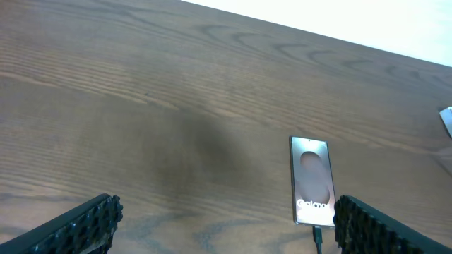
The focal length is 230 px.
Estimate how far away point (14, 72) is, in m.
0.403
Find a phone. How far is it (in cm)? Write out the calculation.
Location: (313, 187)
Edge pixels: (310, 138), (315, 224)
Apparent span = sqrt((315 - 310)**2 + (224 - 138)**2) = 86 px
Real span ~ 15.8 cm
Depth = focal length * real span / apparent span = 230 * 15.8 / 86 = 42.3 cm
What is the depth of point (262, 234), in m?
0.353
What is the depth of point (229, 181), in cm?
38.4
